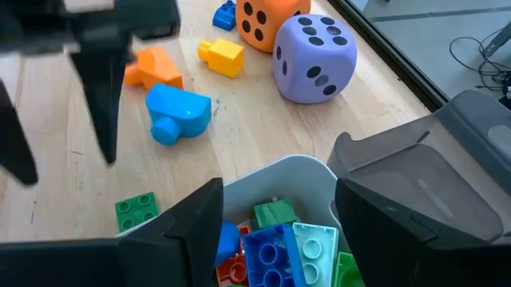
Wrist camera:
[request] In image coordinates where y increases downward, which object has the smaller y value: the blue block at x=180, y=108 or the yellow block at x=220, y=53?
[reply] the yellow block
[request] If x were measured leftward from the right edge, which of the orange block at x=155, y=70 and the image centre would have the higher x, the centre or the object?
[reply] the object
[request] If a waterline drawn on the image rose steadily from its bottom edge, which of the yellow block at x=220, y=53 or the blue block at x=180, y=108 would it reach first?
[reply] the blue block
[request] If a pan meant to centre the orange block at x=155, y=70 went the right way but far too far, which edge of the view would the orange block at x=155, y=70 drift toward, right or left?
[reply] right
